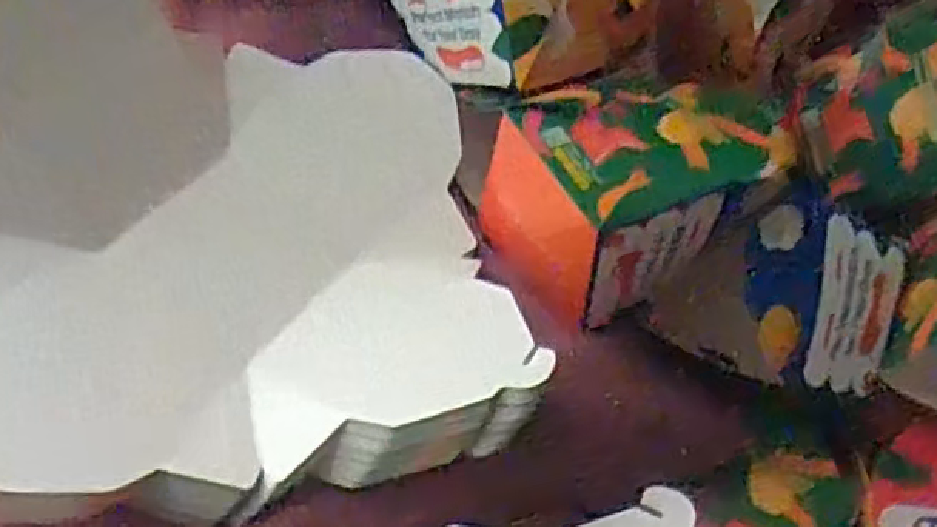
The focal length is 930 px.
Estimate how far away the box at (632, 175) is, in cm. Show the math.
Opposite edges: (491, 157), (795, 157)
Actual size ≈ 14.9 cm
Size in the image = 795 - 491 = 304 px
Depth = focal length · actual size / size in the image = 930 · 14.9 / 304 = 45.6 cm
